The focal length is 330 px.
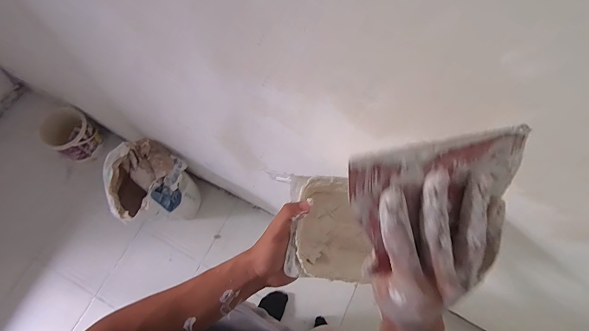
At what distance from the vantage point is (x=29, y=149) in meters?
1.43

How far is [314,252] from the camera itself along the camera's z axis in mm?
422

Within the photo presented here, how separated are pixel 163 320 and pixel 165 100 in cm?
129.2

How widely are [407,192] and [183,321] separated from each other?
325 millimetres

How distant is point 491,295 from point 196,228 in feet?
3.67

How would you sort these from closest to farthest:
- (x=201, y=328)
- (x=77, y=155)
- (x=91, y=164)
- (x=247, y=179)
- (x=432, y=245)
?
(x=432, y=245), (x=201, y=328), (x=247, y=179), (x=77, y=155), (x=91, y=164)

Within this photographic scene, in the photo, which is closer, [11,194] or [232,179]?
[232,179]

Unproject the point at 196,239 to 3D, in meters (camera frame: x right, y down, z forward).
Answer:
(-0.394, 0.298, 1.326)

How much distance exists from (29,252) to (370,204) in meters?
1.84

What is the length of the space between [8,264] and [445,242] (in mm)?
1915

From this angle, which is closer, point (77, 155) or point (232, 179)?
point (232, 179)

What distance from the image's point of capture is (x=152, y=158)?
1.13 meters

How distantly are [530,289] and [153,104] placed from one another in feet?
5.26

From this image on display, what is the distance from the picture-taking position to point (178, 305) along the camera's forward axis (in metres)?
0.41

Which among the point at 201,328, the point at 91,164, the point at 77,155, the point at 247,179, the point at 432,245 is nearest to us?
the point at 432,245

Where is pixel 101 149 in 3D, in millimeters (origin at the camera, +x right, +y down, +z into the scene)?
(-874, -74, 1484)

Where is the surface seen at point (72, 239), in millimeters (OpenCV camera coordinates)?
(-1063, 356, 1565)

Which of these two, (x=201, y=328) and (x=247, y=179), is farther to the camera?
(x=247, y=179)

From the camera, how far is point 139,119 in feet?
4.98

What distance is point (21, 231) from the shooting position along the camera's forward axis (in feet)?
4.87

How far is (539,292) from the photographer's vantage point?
105.7cm

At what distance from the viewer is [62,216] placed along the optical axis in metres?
1.55

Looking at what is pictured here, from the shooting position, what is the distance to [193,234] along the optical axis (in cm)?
132.6
